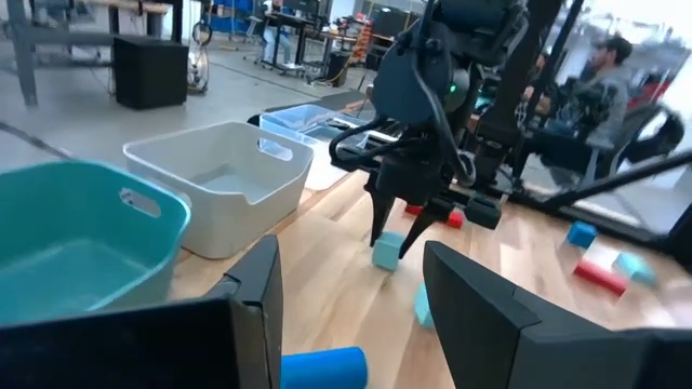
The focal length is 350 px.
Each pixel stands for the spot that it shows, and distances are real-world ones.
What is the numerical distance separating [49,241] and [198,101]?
365.5 cm

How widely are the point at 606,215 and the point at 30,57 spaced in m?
3.486

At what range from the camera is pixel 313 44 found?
4.526 m

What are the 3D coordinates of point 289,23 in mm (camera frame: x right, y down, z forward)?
(-741, -2192, 4377)

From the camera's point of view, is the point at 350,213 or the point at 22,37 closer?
the point at 350,213

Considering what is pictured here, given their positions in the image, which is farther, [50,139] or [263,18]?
[263,18]

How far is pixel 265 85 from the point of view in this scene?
448.7cm

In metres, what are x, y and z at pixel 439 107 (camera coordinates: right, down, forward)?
(0.071, -0.070, 0.270)

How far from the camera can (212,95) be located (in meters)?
3.780

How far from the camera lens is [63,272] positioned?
0.931ft

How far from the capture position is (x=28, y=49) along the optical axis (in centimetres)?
245.6

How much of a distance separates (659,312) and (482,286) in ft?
1.818

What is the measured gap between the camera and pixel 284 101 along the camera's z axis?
4.164 metres

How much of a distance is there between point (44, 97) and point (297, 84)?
2595 millimetres

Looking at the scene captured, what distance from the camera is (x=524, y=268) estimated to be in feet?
1.560

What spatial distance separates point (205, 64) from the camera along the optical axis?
3770 millimetres

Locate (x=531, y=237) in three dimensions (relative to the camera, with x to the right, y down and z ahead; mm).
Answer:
(300, 65, 571)

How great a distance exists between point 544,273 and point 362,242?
25.6 centimetres

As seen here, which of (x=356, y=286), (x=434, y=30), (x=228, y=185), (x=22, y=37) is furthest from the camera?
(x=22, y=37)

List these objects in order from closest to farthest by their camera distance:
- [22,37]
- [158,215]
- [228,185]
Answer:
[158,215] < [228,185] < [22,37]

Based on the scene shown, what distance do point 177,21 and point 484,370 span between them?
4.246 meters

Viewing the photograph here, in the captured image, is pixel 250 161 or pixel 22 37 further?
pixel 22 37

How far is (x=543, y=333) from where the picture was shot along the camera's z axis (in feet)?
0.177
